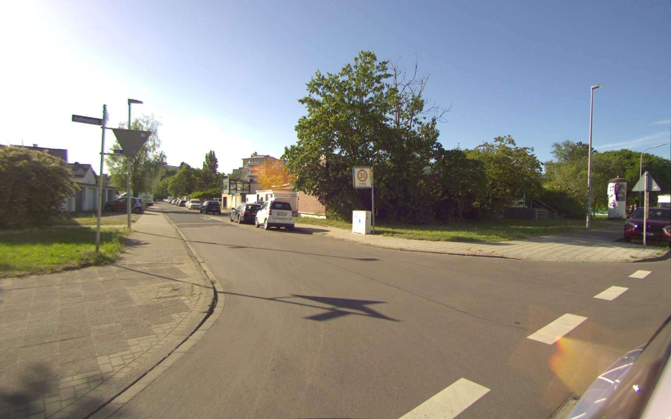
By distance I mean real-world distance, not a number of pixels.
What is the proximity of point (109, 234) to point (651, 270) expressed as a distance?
51.8ft

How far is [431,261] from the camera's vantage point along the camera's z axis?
29.5ft

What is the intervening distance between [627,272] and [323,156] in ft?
61.6

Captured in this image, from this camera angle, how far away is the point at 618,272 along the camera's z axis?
821 centimetres

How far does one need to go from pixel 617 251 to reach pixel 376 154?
13.6m

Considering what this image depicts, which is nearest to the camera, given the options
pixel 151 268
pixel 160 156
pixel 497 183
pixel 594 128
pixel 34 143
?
pixel 151 268

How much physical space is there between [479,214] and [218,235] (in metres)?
19.7

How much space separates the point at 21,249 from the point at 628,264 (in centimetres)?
1547

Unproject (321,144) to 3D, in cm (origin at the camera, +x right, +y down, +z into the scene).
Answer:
(-51, -319, 1892)

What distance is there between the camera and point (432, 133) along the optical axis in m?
23.6

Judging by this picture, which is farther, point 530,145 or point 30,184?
point 530,145

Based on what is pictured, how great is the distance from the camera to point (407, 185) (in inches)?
973

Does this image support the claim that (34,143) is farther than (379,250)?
Yes

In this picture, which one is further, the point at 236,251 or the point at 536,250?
the point at 536,250

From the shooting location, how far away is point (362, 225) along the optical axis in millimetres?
16130

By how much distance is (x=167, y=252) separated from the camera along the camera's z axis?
378 inches

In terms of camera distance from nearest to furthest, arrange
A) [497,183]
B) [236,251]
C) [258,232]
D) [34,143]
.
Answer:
[236,251] < [258,232] < [497,183] < [34,143]

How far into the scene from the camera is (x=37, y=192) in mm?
12304

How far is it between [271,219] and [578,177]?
30650 mm

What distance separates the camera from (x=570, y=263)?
9.37 meters

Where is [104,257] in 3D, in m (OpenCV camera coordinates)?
(-5.09, 1.12, 7.81)

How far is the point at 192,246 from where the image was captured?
445 inches

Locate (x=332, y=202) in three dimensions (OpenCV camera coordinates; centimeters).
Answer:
(10, -19, 2263)
